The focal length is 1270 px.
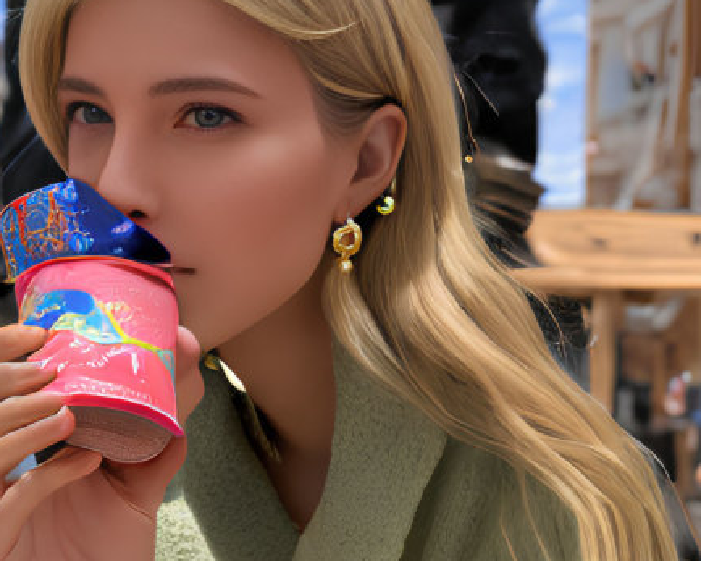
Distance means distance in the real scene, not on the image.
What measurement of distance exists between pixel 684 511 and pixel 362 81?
0.81 metres

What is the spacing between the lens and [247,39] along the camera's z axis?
858 millimetres

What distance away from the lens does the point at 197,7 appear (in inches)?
33.6

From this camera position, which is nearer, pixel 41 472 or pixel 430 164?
pixel 41 472

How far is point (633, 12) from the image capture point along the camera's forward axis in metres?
5.77

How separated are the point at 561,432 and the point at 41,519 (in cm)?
36

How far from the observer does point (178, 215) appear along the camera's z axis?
84 centimetres

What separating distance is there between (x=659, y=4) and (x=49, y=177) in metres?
4.76

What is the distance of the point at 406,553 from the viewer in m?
0.91

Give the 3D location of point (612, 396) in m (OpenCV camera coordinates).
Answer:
(0.53, 0.24, 2.58)

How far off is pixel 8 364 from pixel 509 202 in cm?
147

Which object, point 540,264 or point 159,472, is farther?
point 540,264

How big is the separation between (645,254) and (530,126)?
34 cm

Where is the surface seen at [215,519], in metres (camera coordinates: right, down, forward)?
(-0.11, 0.19, 0.97)

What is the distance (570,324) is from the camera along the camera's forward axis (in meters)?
1.84

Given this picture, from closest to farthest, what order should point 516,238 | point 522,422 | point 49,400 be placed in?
point 49,400 < point 522,422 < point 516,238

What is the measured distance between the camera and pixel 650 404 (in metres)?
6.22

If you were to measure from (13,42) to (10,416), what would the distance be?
2.88ft

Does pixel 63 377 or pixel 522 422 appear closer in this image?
pixel 63 377

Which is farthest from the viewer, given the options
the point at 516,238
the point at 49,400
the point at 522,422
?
the point at 516,238

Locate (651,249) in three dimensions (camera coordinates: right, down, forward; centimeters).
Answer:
(57, -5, 246)

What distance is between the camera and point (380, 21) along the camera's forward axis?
0.92 meters

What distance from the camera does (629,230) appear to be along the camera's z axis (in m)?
2.48
